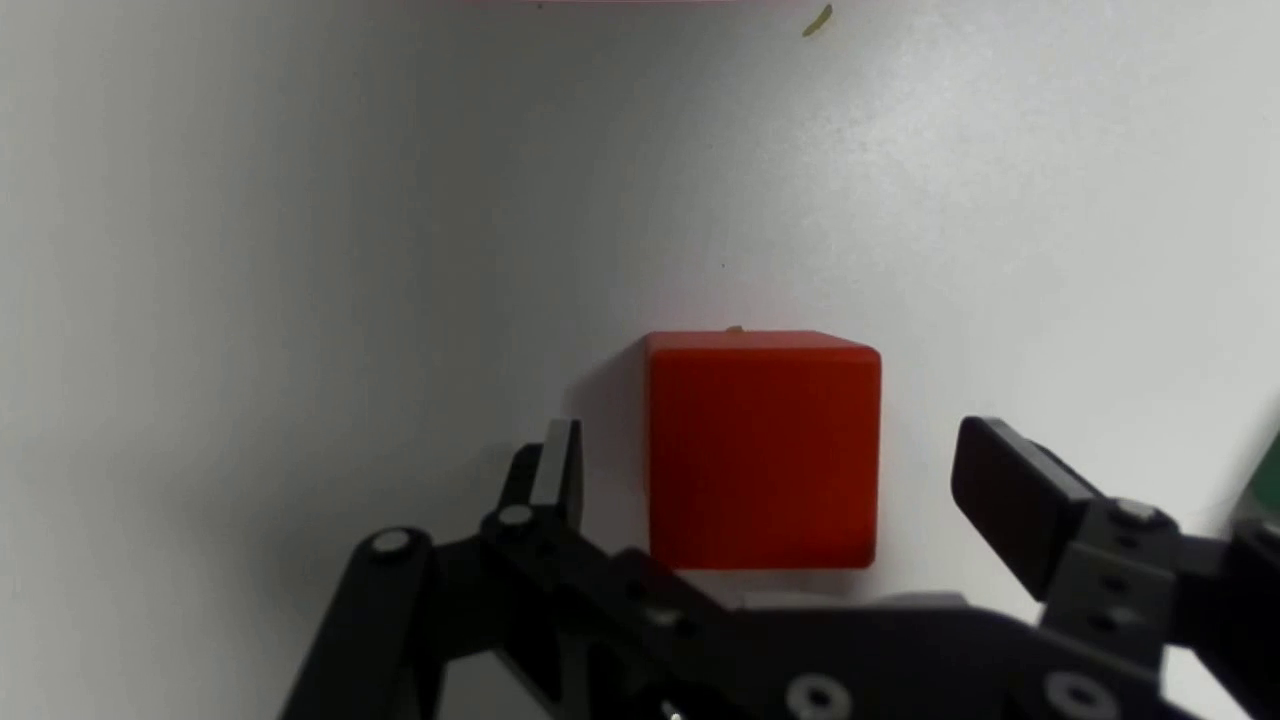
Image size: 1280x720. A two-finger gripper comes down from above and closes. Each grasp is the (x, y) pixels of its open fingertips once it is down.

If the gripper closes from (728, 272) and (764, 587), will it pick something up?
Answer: Yes

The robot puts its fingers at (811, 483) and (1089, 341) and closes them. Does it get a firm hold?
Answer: No

